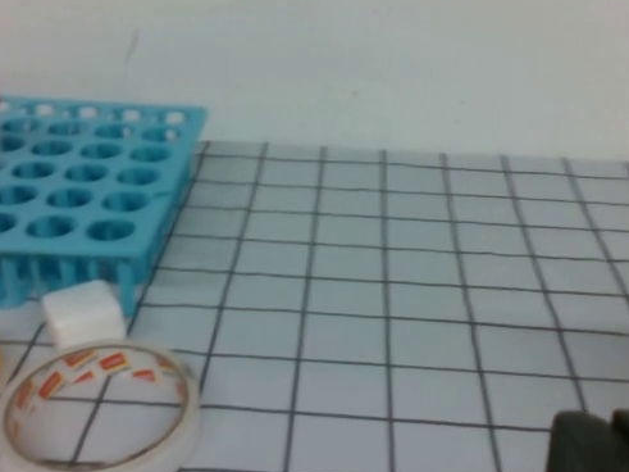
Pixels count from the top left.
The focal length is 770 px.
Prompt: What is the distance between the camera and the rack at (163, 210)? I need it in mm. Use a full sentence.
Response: The rack at (163, 210) has a depth from the camera of 440 millimetres.

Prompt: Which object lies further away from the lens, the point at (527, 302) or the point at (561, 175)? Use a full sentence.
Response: Of the pair the point at (527, 302) and the point at (561, 175), the one farther out is the point at (561, 175).

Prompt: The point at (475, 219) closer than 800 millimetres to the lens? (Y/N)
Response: Y

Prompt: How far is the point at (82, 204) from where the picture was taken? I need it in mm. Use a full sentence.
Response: Measured from the camera, the point at (82, 204) is 454 millimetres away.

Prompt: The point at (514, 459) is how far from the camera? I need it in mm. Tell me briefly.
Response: The depth at the point at (514, 459) is 363 millimetres.

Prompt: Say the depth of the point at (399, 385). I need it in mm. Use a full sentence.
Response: The distance between the camera and the point at (399, 385) comes out to 400 millimetres.

